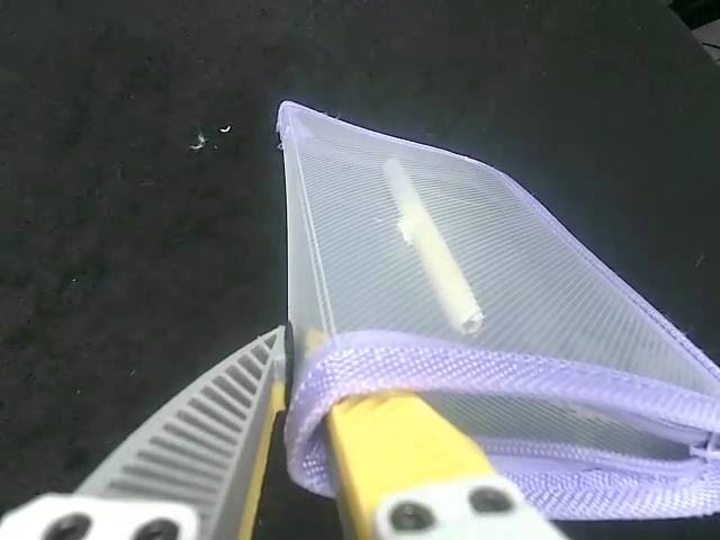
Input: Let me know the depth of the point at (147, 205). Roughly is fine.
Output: About 27 centimeters.
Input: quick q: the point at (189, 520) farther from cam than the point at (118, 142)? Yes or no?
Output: No.
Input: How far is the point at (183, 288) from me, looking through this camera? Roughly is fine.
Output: About 27 centimeters.
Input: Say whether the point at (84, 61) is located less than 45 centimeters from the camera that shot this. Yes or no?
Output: Yes.
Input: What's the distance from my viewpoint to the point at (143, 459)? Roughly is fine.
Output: About 9 centimeters.
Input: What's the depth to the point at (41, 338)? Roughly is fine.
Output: About 26 centimeters.
